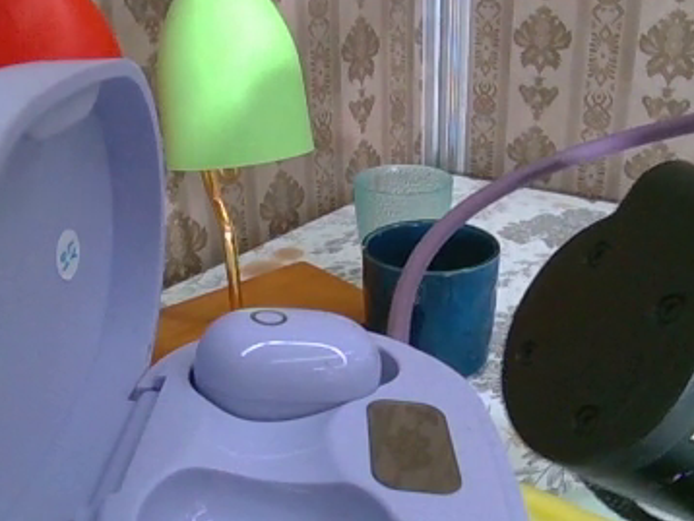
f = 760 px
If the cup and the purple earbud at (272, 365) swapped places, would the cup look bigger to the camera afterward?
Answer: Yes.
A gripper starting at the camera moves straight at a fixed speed. Which of the purple earbud at (272, 365) or the cup takes more time to reach?
Answer: The cup.
